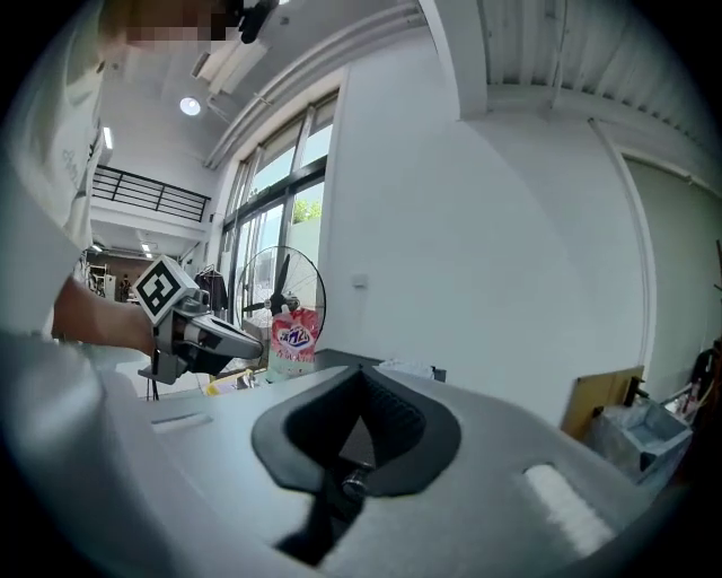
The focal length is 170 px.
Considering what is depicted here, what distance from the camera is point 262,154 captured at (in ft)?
9.18

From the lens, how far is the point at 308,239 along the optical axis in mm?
1815

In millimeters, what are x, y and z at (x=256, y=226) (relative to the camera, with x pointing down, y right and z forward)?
(-929, -1686, 2432)

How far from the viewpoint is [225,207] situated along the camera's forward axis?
2.97 metres

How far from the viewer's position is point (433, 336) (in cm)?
85.9

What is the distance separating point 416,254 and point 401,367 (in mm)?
625

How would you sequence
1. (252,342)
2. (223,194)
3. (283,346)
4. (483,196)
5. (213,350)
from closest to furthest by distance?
(213,350) < (252,342) < (283,346) < (483,196) < (223,194)

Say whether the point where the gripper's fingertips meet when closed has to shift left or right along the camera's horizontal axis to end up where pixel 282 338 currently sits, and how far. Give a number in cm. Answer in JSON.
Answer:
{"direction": "left", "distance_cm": 25.4}

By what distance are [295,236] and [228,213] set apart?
257.1cm

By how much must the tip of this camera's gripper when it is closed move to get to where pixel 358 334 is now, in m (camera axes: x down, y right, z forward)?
(0.280, -0.013, 0.986)

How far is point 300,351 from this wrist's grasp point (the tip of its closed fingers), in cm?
50.8

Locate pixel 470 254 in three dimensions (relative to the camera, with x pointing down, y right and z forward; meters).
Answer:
(-0.153, 0.571, 0.794)

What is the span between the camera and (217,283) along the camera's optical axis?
2.43 m

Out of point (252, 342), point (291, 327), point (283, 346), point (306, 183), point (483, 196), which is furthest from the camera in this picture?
point (306, 183)

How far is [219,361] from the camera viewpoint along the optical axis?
186mm

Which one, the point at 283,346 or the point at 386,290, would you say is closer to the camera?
the point at 283,346

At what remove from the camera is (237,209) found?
2745 millimetres

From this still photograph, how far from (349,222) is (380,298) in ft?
1.92

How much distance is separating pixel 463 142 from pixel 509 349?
4.048ft

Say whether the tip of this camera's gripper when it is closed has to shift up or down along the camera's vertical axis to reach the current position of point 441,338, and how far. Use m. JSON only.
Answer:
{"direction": "down", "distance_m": 0.235}

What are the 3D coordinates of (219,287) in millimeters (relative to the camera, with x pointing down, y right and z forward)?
(60, -2455, 2463)

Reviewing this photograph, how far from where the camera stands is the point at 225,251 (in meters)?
2.93

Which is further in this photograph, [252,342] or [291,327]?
[291,327]

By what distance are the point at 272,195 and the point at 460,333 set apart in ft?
8.93

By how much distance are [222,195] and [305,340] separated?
4.19m

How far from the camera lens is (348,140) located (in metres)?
1.25
